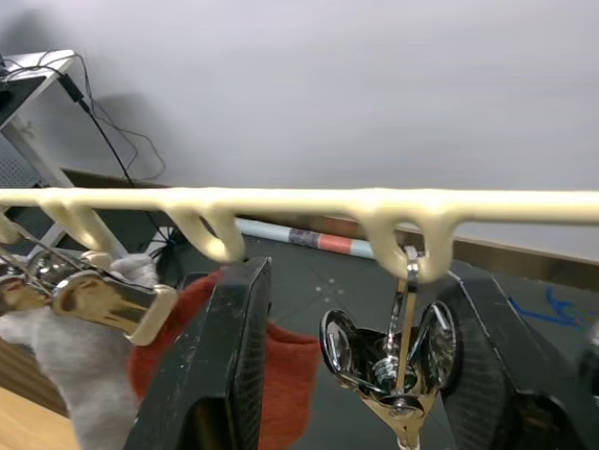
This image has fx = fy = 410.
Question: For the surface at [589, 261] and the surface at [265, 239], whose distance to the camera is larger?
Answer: the surface at [265, 239]

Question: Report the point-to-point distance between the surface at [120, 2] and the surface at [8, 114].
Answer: approximately 32.6 centimeters

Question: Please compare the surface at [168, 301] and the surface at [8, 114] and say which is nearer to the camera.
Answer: the surface at [168, 301]

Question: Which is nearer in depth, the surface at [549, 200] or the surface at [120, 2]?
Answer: the surface at [549, 200]

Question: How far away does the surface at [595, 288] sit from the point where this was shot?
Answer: approximately 89.4 centimeters

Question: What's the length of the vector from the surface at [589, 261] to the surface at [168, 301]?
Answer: approximately 99.3 centimeters

